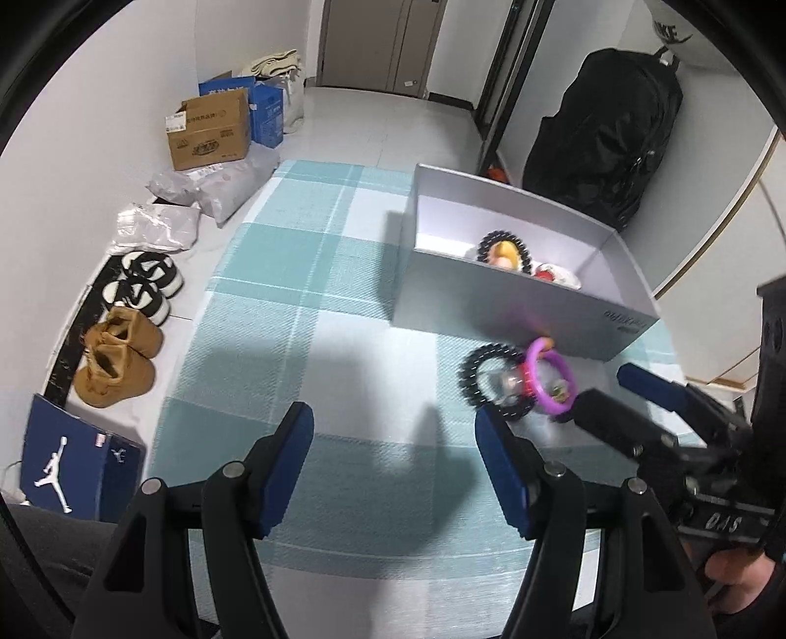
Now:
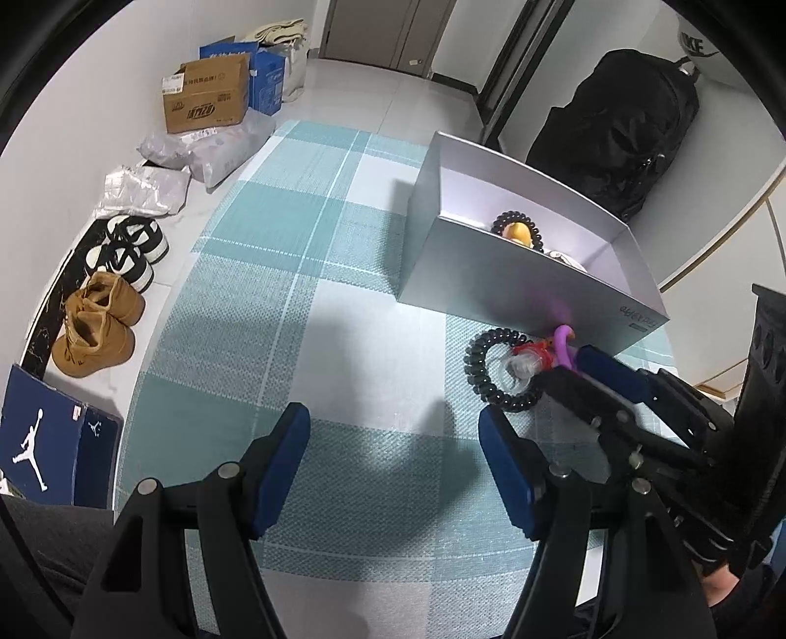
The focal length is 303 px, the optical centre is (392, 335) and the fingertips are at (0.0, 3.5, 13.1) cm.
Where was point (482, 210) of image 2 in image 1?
[468, 232]
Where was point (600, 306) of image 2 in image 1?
[586, 315]
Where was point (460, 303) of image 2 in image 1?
[449, 324]
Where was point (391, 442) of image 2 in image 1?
[388, 452]
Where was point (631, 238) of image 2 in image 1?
[619, 243]
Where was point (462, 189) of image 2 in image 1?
[445, 216]
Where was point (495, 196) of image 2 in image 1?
[480, 218]
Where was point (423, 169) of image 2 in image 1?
[410, 199]
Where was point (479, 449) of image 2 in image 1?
[472, 456]
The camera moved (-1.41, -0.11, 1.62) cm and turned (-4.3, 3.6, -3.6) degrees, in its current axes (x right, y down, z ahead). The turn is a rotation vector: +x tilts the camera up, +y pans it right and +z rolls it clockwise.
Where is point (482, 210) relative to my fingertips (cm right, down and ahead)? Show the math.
Match in image 1: (468, 232)
Lens distortion: too large to triangulate
Depth ≈ 20.8 cm
Right of the camera ≈ 6.8 cm
Down from the camera ≈ -9.4 cm
From the fingertips = (right, down, depth) − fingertips = (6.8, -9.4, 20.8) − (0.0, 3.5, 13.1) = (6.8, -12.9, 7.7) cm
Would the fingertips close on that exact spot? no
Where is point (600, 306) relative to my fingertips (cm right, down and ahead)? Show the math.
Match in image 1: (586, 315)
Lens distortion: too large to triangulate
Depth ≈ 14.5 cm
Right of the camera ≈ 12.0 cm
Down from the camera ≈ -1.6 cm
From the fingertips = (right, down, depth) − fingertips = (12.0, -1.6, 14.5) − (0.0, 3.5, 13.1) = (12.0, -5.1, 1.4) cm
Would the fingertips close on that exact spot? no
